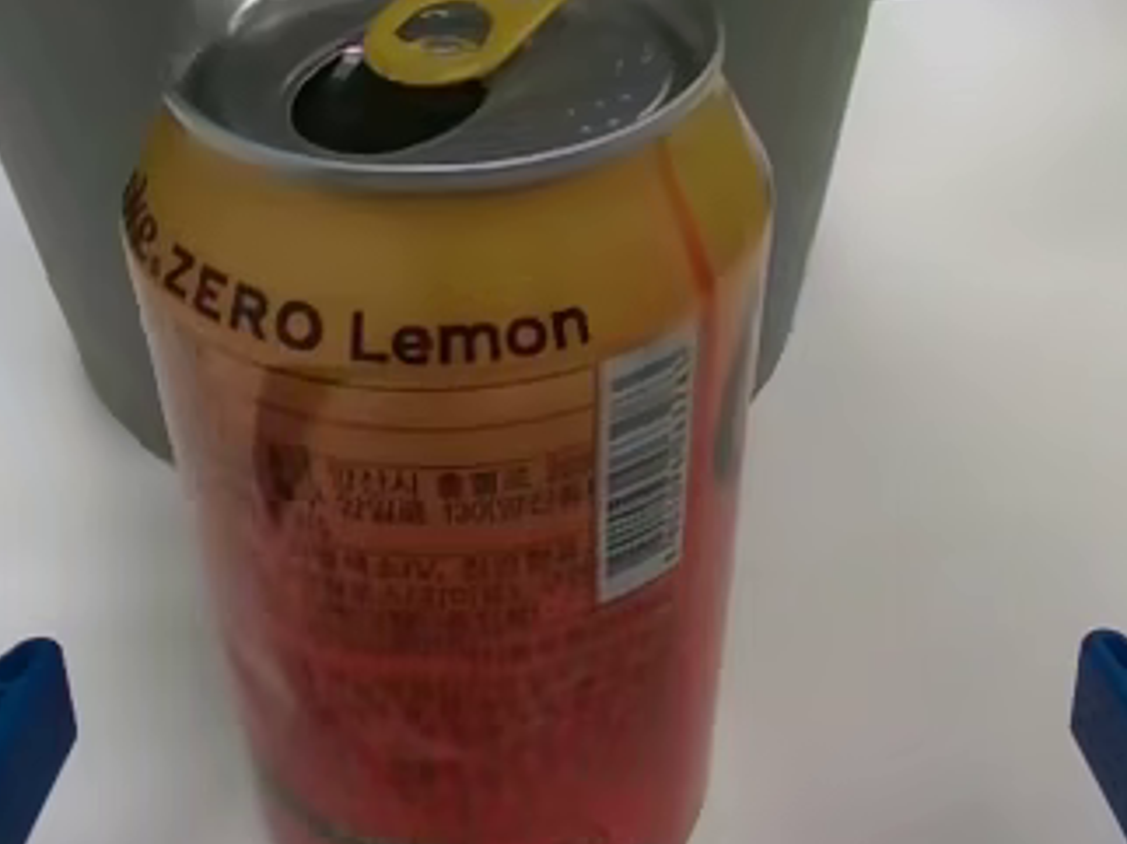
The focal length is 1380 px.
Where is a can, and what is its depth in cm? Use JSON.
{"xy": [449, 327], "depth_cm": 11.7}
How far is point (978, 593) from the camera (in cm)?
23.6
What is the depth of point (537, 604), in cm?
13.7
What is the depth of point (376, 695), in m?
0.145
